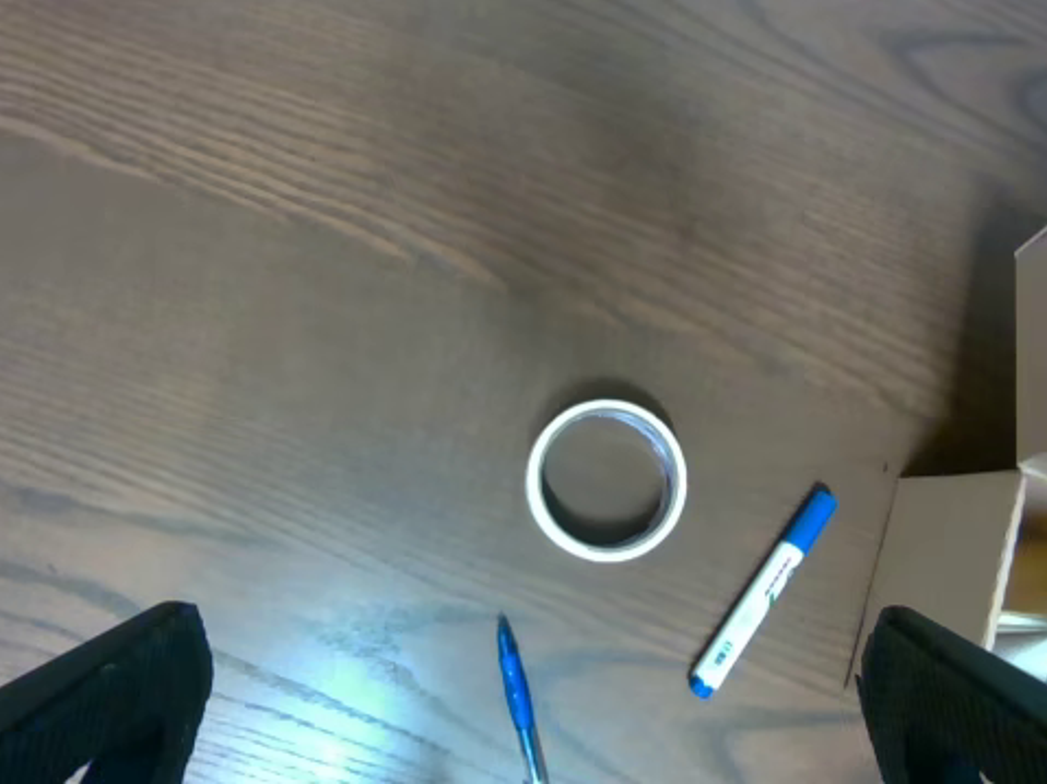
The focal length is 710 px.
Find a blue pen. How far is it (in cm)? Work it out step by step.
Location: (818, 509)
Opposite edges: (695, 693), (829, 491)
Size in pixels = sqrt((829 - 695)**2 + (693 - 491)**2) = 242 px
Real size ~ 14.2 cm
Distance = focal length * real size / size in pixels = 710 * 14.2 / 242 = 41.7 cm
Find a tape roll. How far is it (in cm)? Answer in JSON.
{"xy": [619, 411], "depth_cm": 41.6}
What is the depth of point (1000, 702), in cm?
6.9
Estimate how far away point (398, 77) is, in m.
0.45
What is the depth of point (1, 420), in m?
0.40
